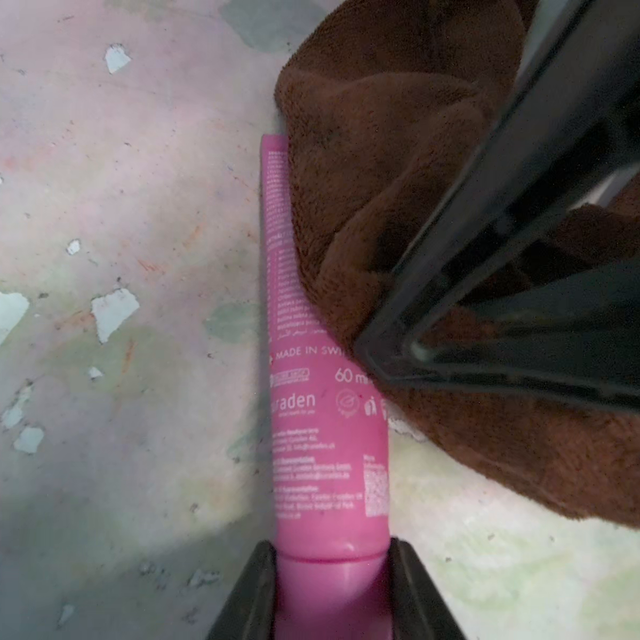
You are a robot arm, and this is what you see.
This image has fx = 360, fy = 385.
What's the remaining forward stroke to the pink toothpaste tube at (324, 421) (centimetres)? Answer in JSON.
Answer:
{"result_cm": 1}
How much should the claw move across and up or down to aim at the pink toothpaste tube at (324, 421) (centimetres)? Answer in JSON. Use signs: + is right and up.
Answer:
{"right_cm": 0, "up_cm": 3}
